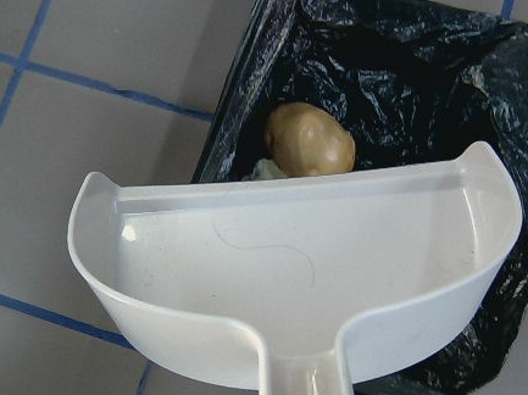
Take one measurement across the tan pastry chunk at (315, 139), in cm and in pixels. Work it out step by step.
Physical span ≈ 7.7 cm
Edges: (265, 139), (353, 139)
Span in the image = 353 − 265 = 88 px
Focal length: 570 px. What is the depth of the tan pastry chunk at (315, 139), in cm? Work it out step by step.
Depth = focal length × physical span / span in the image = 570 × 7.7 / 88 = 49.9 cm
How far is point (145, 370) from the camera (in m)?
0.550
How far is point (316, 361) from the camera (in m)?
0.186
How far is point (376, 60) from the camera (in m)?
0.501
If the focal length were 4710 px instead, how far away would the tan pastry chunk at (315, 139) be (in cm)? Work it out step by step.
Depth = focal length × physical span / span in the image = 4710 × 7.7 / 88 = 412.1 cm
